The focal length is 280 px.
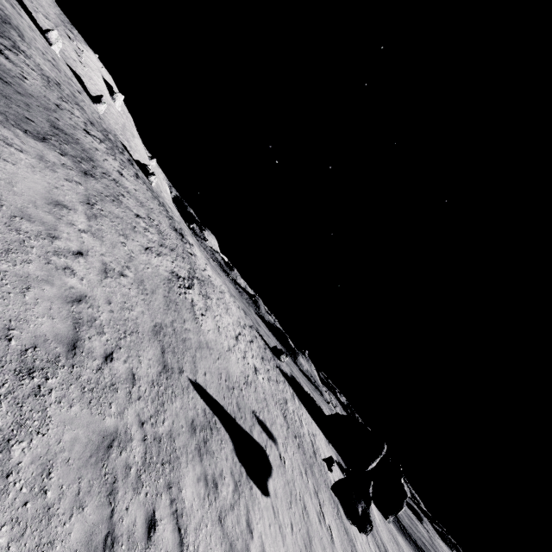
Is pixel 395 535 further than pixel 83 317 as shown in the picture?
Yes

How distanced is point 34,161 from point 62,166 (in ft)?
6.16

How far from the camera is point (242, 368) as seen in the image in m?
19.9

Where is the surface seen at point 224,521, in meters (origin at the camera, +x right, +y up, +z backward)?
(-1.57, -7.52, -8.46)

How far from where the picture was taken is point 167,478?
7309 mm

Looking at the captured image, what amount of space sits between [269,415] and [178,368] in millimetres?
10718

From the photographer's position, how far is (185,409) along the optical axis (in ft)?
33.4

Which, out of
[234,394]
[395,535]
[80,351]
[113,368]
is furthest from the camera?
[395,535]

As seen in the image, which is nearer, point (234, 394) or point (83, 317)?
point (83, 317)

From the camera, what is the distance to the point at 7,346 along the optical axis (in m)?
5.40

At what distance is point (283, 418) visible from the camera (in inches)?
889

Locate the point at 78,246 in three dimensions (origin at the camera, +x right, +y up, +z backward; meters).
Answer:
(-6.87, 1.03, -9.58)

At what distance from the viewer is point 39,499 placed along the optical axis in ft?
14.6

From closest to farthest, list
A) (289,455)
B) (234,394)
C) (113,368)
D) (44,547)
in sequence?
(44,547)
(113,368)
(234,394)
(289,455)

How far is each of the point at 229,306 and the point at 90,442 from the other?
23212 mm

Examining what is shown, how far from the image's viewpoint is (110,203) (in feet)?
46.8

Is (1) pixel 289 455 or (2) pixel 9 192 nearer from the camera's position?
(2) pixel 9 192

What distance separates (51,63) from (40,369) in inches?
1235

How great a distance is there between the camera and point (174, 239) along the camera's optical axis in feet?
75.9

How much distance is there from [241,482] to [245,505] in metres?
0.80

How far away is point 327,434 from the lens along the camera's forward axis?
1599 inches

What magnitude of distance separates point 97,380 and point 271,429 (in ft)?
46.0

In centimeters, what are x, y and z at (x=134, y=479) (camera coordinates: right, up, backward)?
(-325, -465, -632)
